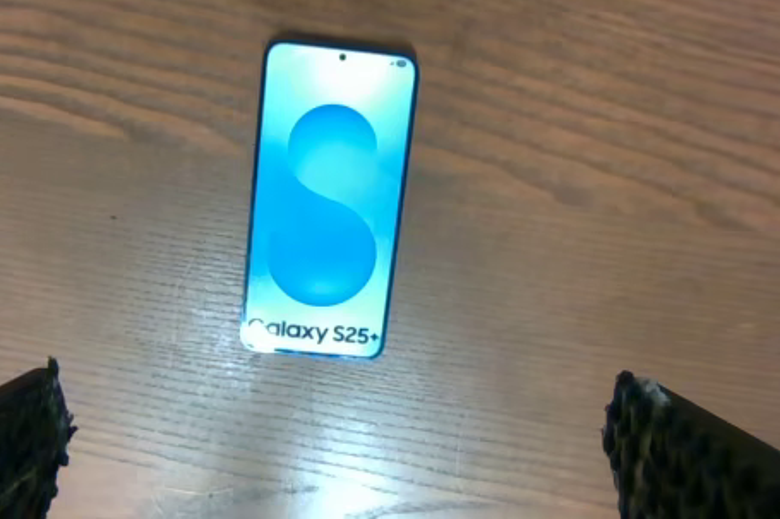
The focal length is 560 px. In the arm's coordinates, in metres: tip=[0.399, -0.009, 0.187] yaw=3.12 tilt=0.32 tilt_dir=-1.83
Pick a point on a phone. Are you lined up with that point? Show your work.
Phone: pixel (340, 84)
Going straight down, the gripper lands at: (315, 225)
Error right in the picture ~ 0.012 m
Error up in the picture ~ 0.068 m
Picture right, in the arm's axes = (cos(yaw), sin(yaw)) = (cos(3.12), sin(3.12)) = (-1.000, 0.022)
Picture up, in the arm's axes = (-sin(yaw), cos(yaw)) = (-0.022, -1.000)
Move = error right * picture right + error up * picture up = 0.012 * (-1.000, 0.022) + 0.068 * (-0.022, -1.000) = (-0.013, -0.068) m
Goal = tip + move = (0.399, -0.009) + (-0.013, -0.068) = (0.386, -0.077) m
Distance to move = sqrt((-0.013)**2 + (-0.068)**2) = 0.069 m
Lined up (within 0.02 m)? 0.069 >= 0.02, so no
